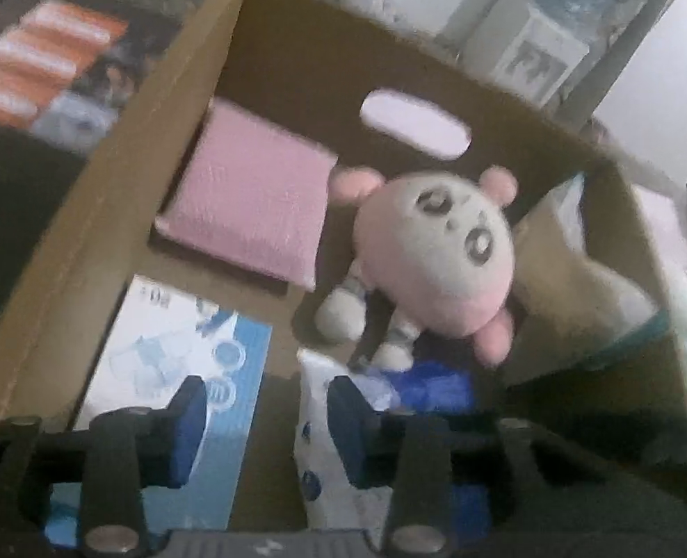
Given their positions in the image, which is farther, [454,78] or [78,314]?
[454,78]

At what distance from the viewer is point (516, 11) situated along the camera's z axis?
1.476m

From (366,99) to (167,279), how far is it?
0.171 meters

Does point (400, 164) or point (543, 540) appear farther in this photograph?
point (400, 164)

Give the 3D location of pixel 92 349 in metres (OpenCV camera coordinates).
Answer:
(-0.102, 0.030, 0.194)

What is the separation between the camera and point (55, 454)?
0.269 ft

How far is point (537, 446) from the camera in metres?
0.092

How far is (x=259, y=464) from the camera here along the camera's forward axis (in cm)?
20.9

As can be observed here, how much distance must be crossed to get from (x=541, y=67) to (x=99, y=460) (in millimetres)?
1806

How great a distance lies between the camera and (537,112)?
0.316 metres

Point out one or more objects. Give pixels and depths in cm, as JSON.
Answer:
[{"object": "open cardboard box", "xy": [94, 238], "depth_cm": 14.3}, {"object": "pink padded pack", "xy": [254, 202], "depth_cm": 27.6}]

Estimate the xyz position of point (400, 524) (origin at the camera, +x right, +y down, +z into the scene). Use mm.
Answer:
(9, 35, 68)

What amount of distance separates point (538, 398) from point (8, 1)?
1.932ft

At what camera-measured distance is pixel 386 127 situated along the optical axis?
1.099 ft

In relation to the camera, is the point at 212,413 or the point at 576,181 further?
the point at 576,181

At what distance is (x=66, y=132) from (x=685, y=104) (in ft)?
7.544

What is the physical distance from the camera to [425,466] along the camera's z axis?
0.279 feet

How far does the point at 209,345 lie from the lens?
0.228 m
